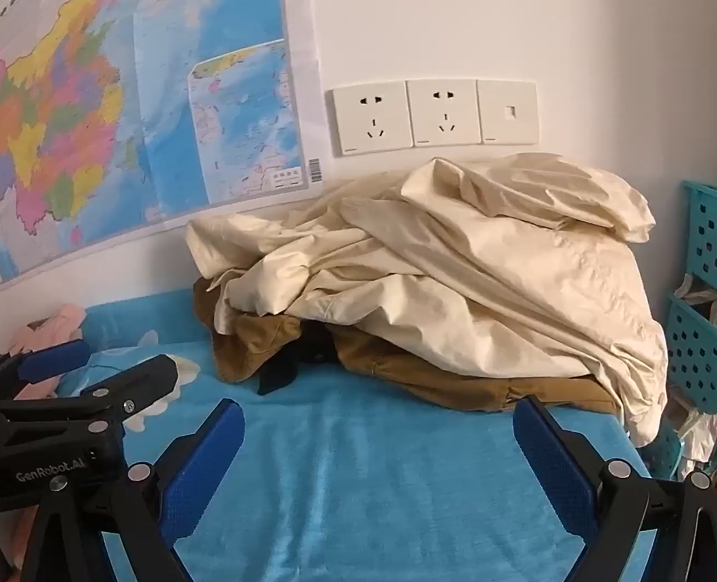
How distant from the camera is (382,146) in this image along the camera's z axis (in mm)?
358

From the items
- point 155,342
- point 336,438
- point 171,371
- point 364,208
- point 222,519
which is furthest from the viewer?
point 155,342

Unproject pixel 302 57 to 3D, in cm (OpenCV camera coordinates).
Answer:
(-6.8, -26.9, 31.5)

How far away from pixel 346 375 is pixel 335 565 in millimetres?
177

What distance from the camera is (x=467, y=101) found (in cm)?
32.9

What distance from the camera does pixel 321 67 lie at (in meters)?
0.321

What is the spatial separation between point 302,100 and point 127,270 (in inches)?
14.98

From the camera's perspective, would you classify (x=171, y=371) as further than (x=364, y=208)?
No

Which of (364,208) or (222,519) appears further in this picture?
(364,208)

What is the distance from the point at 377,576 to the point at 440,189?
0.297m

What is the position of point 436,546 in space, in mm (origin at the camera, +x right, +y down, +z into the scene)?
(46, 154, 156)

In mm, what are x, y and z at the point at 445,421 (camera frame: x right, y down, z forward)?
(67, 101, 240)

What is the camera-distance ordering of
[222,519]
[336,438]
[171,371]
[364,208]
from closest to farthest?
[171,371], [222,519], [336,438], [364,208]

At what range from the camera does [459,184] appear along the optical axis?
0.272 metres

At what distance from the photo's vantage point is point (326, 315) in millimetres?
271

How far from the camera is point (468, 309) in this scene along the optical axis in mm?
245

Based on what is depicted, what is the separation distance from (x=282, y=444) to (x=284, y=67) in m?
0.390

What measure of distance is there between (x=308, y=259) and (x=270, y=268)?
0.113 feet

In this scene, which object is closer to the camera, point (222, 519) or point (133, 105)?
point (222, 519)

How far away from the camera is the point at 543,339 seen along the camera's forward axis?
0.229 metres

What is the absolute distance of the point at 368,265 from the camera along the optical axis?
0.274 metres

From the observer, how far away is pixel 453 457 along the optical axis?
8.34 inches

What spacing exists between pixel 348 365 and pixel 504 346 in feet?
0.413
